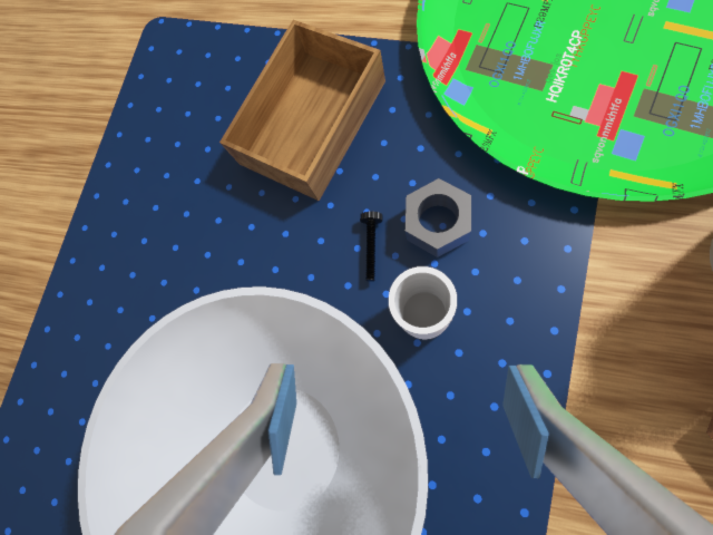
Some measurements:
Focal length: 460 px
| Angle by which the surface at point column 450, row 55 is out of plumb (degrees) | 65 |
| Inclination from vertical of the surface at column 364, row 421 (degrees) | 44 |
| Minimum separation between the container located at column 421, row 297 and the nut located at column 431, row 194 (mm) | 20 |
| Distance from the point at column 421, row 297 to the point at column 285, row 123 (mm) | 156 |
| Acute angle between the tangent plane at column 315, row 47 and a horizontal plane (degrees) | 90 |
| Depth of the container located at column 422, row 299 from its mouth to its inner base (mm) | 51 |
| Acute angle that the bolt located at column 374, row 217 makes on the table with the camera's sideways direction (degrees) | 89 |
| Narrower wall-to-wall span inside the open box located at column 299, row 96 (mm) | 61 |
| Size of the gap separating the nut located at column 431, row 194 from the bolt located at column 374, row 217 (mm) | 16 |
